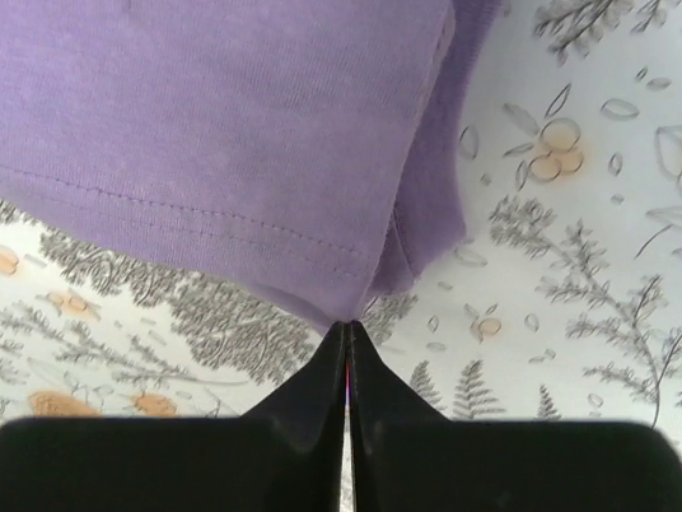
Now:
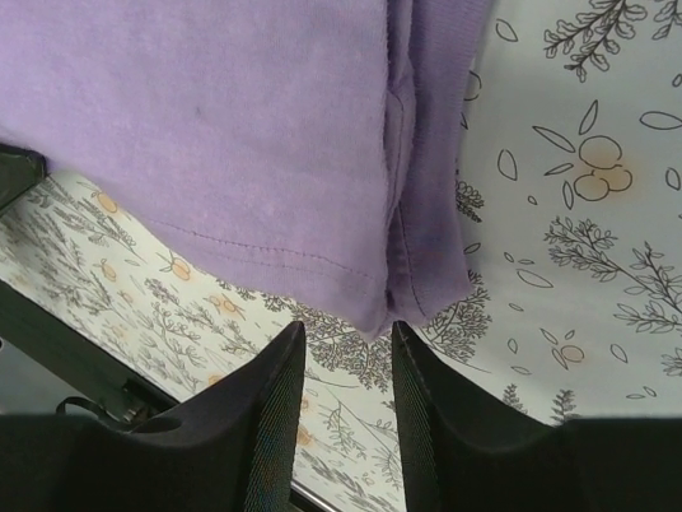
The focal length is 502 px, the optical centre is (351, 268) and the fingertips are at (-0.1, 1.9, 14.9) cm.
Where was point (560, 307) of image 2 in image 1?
[489, 283]
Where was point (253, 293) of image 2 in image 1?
[120, 286]
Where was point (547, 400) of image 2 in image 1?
[456, 372]
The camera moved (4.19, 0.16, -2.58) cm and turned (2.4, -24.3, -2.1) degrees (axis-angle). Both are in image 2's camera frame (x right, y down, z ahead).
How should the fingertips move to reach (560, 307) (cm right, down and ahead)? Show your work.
In image 1: (489, 283)
Lens distortion: small
Without the rotation = (489, 283) rotated by (-2.4, 24.3, 2.1) degrees = (767, 322)
Parallax in x = 767 − 560 = 207 px
Pixels from centre = 767 − 351 = 416 px
Depth = (focal length × move right − pixels from centre × move ahead) ÷ parallax = (502 × 4.19 − 416 × (-2.58)) ÷ 207 = (2103.38 − (-1073.28)) ÷ 207 = 3176.66 ÷ 207 = 15.3 cm
Right of the camera = (x − centre x) × depth ÷ focal length = (560 − 351) × 15.3 ÷ 502 = 6.4 cm
Down from the camera = (y − centre y) × depth ÷ focal length = (307 − 268) × 15.3 ÷ 502 = 1.2 cm
From the fingertips = (right, down, depth) − fingertips = (6.4, 1.2, 15.3) − (-0.1, 1.9, 14.9) = (6.5, -0.7, 0.4) cm
Between the fingers? no
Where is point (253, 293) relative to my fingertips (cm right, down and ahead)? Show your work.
In image 1: (120, 286)
Lens distortion: small
Without the rotation = (120, 286) rotated by (-2.4, 24.3, 2.1) degrees = (346, 301)
Parallax in x = 346 − 253 = 93 px
Pixels from centre = 346 − 351 = -5 px
Depth = (focal length × move right − pixels from centre × move ahead) ÷ parallax = (502 × 4.19 − (-5) × (-2.58)) ÷ 93 = (2103.38 − 12.9) ÷ 93 = 2090.48 ÷ 93 = 22.5 cm
Right of the camera = (x − centre x) × depth ÷ focal length = (253 − 351) × 22.5 ÷ 502 = -4.4 cm
Down from the camera = (y − centre y) × depth ÷ focal length = (293 − 268) × 22.5 ÷ 502 = 1.1 cm
From the fingertips = (right, down, depth) − fingertips = (-4.4, 1.1, 22.5) − (-0.1, 1.9, 14.9) = (-4.3, -0.8, 7.6) cm
Between the fingers? no
